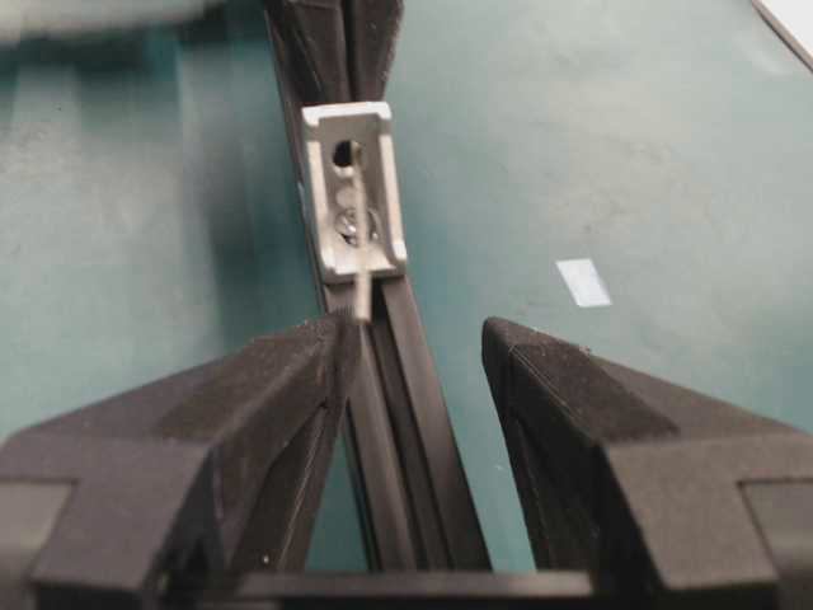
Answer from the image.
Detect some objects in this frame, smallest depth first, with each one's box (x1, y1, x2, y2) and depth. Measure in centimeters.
- silver metal bracket: [302, 102, 408, 283]; 18.6 cm
- small white paper piece: [556, 259, 612, 308]; 23.6 cm

